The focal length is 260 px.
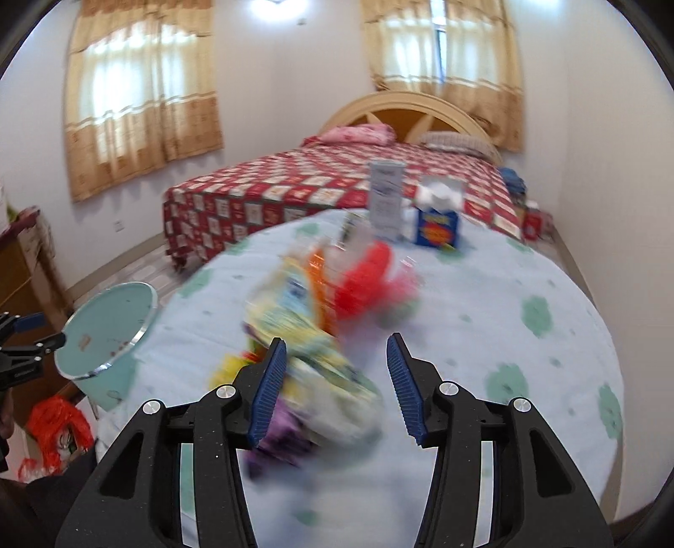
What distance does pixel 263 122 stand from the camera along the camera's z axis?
8.297 feet

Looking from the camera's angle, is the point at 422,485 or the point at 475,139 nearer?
the point at 422,485

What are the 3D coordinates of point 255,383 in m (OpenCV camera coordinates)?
(-0.027, 0.037, 0.081)

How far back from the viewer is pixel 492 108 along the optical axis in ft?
5.34

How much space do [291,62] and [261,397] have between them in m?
3.47

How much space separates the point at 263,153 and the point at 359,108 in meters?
1.21

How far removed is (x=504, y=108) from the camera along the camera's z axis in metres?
1.56

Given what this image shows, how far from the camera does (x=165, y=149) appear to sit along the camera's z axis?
1.67 meters

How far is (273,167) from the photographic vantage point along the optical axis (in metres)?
1.24

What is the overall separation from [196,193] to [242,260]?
0.87 m

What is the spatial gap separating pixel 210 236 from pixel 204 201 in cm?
17.7

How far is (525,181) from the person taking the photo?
1.81 m

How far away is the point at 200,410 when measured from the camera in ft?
0.21

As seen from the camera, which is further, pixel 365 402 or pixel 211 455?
pixel 365 402

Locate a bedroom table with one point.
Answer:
(485, 337)

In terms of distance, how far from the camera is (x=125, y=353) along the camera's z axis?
0.23 m

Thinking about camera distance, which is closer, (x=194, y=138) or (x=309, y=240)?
(x=309, y=240)

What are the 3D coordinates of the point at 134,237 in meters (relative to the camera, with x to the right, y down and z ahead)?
(-1.725, -0.334, 1.751)
